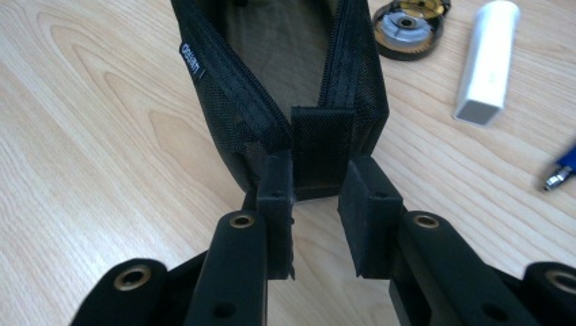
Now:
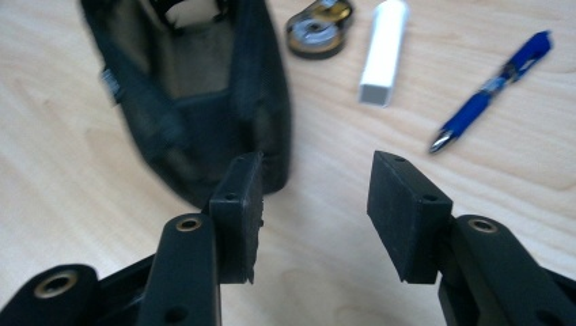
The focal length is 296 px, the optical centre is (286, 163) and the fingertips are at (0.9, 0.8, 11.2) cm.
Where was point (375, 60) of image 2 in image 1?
[482, 72]
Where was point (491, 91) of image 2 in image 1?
out of view
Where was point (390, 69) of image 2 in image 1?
[501, 86]
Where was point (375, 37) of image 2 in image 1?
[482, 44]
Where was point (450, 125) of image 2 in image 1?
[567, 160]
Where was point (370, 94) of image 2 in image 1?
[472, 111]
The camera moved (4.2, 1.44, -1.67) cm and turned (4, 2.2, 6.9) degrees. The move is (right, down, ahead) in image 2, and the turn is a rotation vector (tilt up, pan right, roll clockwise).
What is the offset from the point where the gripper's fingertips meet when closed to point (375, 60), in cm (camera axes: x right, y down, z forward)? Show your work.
In image 1: (482, 72)
Lens distortion: small
With the camera's turn undone = (482, 72) rotated by (-4, -2.2, -6.9) degrees = (452, 75)
Shift in x = 452 - 375 = 77 px
Pixels from centre = 452 - 286 = 166 px
Depth = (focal length · move right - pixels from centre · move ahead) / shift = (296 · 4.2 - 166 · (-1.67)) / 77 = (1243.2 - (-277.22)) / 77 = 1520.42 / 77 = 19.7 cm
Right of the camera = (x - centre x) · depth / focal length = (375 - 286) · 19.7 / 296 = 5.9 cm
Down from the camera = (y - centre y) · depth / focal length = (60 - 163) · 19.7 / 296 = -6.9 cm
Offset = (right, down, depth) - fingertips = (5.9, -6.9, 19.7) - (0.9, 0.8, 11.2) = (5.0, -7.7, 8.5) cm
Between the fingers? no
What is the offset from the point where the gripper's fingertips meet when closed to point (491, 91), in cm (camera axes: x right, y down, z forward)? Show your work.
In image 1: out of view, so can't triangulate
Depth by eye ≈ 18.9 cm
Right of the camera ≈ 13.2 cm
Down from the camera ≈ -4.7 cm
Offset = (right, down, depth) - fingertips = (13.2, -4.7, 18.9) - (0.9, 0.8, 11.2) = (12.3, -5.5, 7.7) cm
Between the fingers? no
